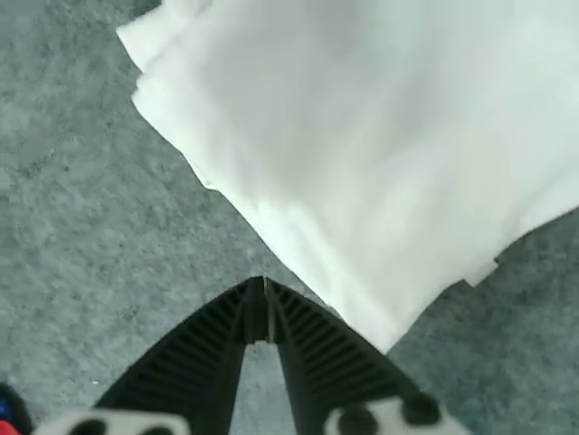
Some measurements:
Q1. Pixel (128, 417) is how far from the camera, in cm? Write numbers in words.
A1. Seven centimetres.

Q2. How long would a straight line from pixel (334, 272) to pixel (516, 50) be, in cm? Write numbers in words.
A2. Eleven centimetres.

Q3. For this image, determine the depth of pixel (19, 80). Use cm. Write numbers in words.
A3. Seventeen centimetres.

